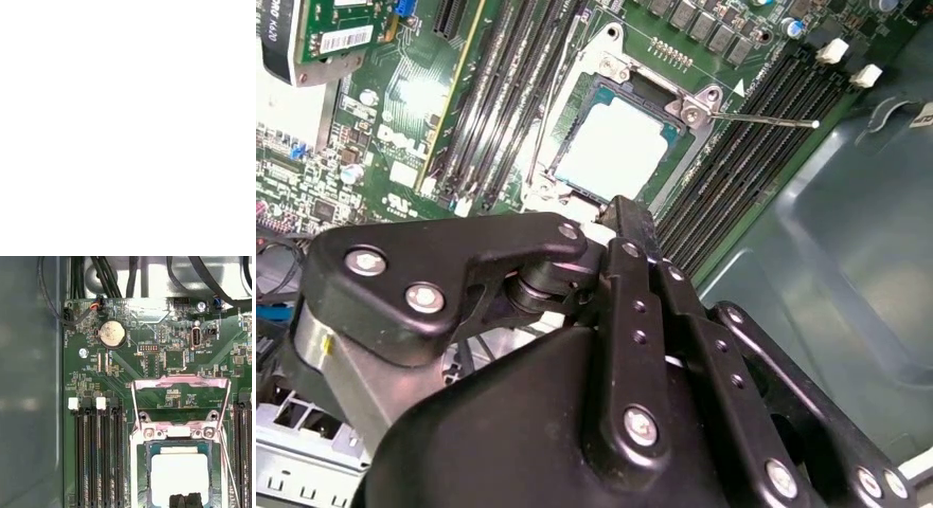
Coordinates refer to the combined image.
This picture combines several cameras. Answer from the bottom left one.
Seen from the camera, the cpu at column 179, row 477 lies at a depth of 9 inches.
The distance from the spot at pixel column 95, row 408 to the spot at pixel column 139, row 322 is 3 inches.
The camera sees the spot at pixel column 95, row 408 at a depth of 9 inches.
As far as I can tell, the hinged retention plate at column 181, row 399 is 9 inches from the camera.
From the viewpoint of this photo, the spot at pixel column 88, row 383 is 10 inches away.
The z-distance from the camera to the spot at pixel column 243, row 492 is 9 inches.
